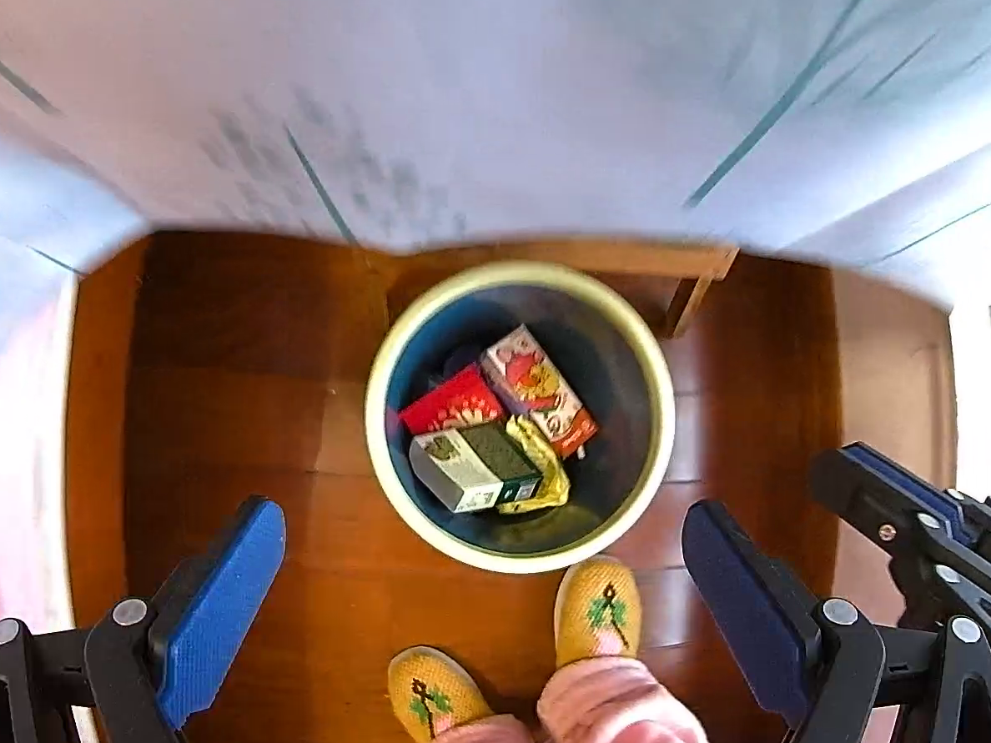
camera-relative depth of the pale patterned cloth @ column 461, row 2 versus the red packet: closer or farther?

Closer.

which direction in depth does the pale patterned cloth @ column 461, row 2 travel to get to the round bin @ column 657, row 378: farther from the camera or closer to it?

Farther.

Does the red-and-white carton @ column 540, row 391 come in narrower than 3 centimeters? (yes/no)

No.

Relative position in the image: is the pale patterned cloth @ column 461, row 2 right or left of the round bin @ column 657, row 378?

Left.

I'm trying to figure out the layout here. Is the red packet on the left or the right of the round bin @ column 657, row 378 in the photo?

Left.

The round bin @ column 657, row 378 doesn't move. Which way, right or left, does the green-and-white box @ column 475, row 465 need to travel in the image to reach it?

Right.

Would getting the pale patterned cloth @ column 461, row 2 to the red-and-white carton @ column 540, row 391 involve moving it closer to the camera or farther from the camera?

Farther.

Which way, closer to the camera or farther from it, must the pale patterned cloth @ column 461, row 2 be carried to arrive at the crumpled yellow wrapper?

Farther.

